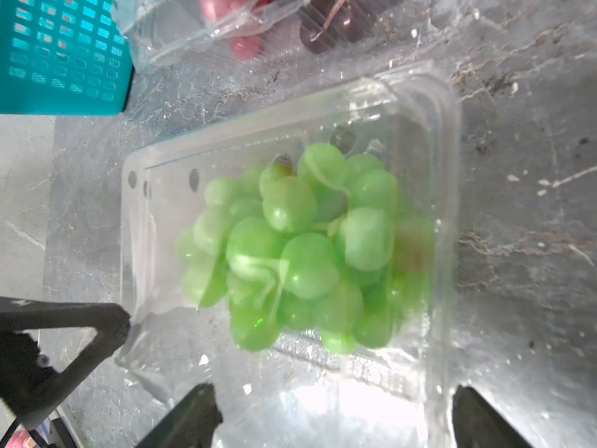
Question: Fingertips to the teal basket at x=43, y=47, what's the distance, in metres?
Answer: Around 0.345 metres to the teal basket at x=43, y=47.

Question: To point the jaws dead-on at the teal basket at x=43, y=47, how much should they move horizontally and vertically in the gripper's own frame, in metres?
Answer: The gripper should go 0.245 metres left and 0.095 metres up.

